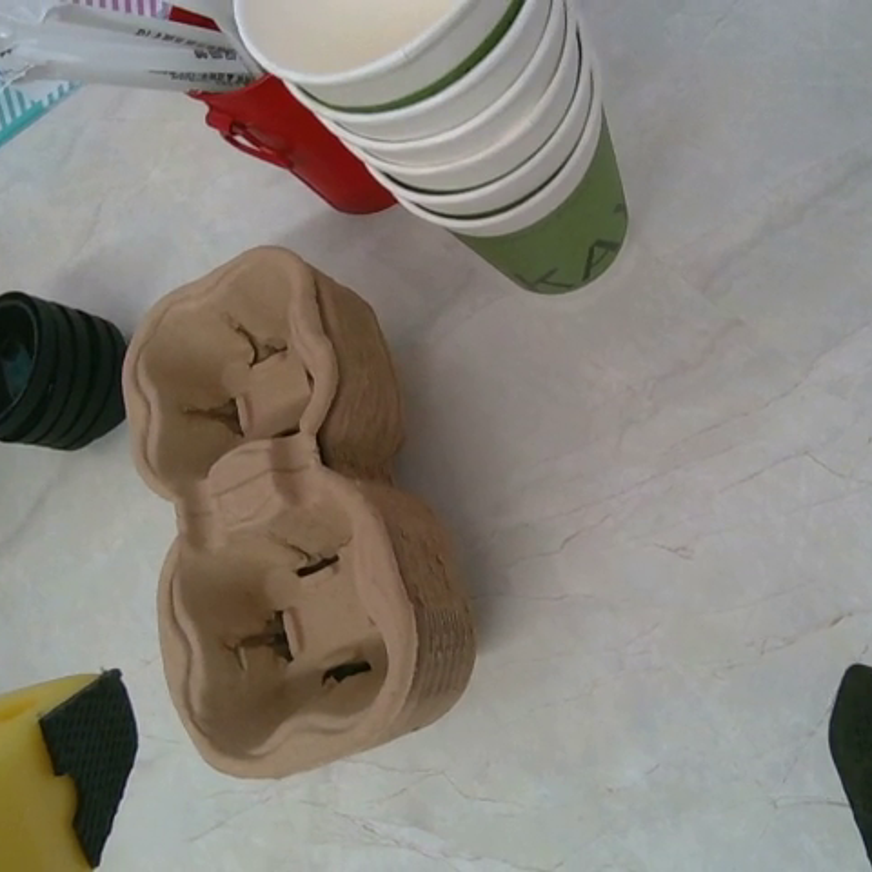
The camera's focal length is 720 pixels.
sideways move to the brown pulp cup carrier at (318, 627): 0.07 m to the left.
the brown pulp cup carrier distance along gripper axis: 0.17 m.
